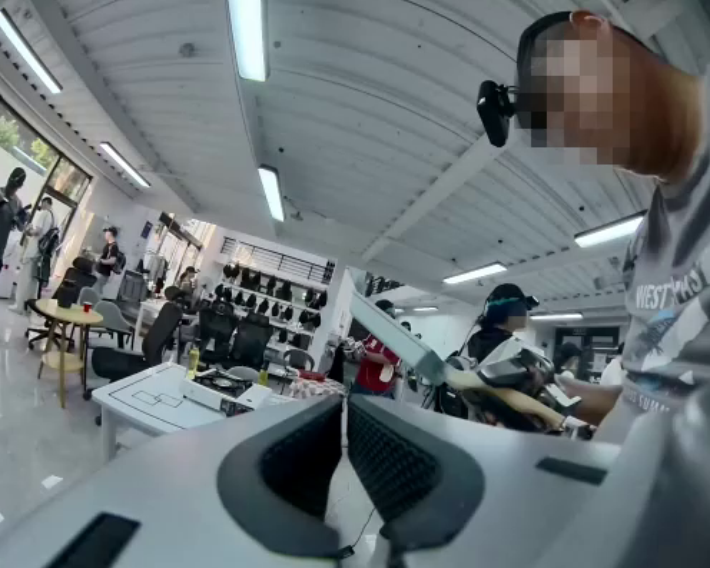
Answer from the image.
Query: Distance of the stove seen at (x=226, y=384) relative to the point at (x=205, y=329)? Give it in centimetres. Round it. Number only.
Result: 207
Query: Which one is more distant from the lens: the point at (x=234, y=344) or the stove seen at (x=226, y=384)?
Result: point at (x=234, y=344)
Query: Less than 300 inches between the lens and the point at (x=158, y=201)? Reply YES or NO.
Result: YES
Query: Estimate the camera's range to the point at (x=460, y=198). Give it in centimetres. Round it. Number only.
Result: 224
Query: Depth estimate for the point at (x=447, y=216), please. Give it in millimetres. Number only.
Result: 2631
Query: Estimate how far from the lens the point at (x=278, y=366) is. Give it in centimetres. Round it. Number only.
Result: 344
